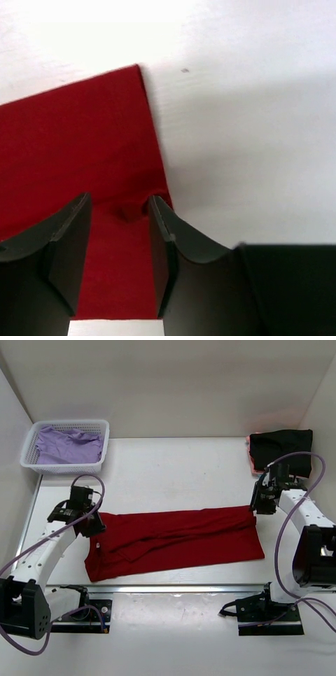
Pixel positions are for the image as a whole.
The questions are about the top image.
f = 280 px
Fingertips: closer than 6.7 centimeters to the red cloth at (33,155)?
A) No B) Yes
A)

